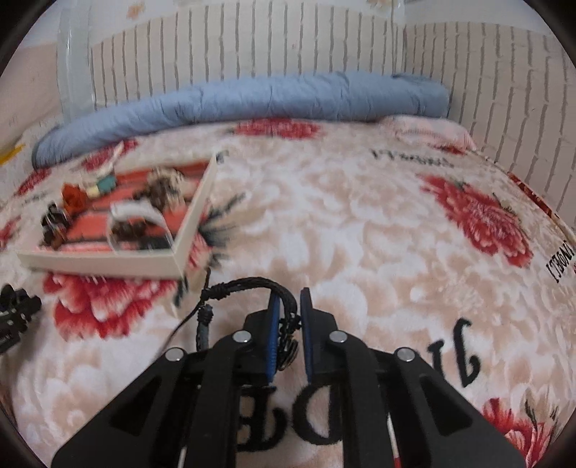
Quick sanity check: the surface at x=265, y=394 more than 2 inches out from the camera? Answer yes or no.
yes
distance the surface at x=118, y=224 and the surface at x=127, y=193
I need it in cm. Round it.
13 centimeters
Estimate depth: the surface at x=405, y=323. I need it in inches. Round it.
6 inches
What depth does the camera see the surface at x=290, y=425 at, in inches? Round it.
4 inches
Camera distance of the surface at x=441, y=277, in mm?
189 millimeters
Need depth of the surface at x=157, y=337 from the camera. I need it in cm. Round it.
14 centimeters
